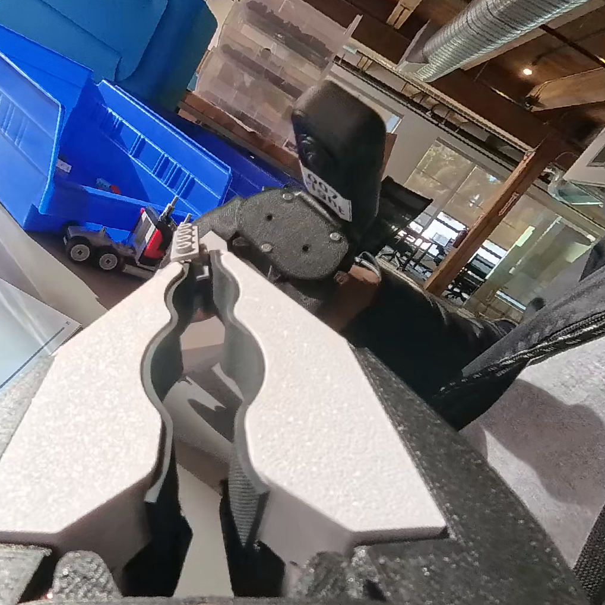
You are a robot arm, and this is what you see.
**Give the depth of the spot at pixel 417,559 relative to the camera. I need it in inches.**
2.5 inches

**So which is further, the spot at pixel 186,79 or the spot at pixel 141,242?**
the spot at pixel 186,79

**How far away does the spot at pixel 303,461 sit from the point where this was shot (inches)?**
2.9 inches

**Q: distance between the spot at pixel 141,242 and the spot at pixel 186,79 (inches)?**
22.3 inches

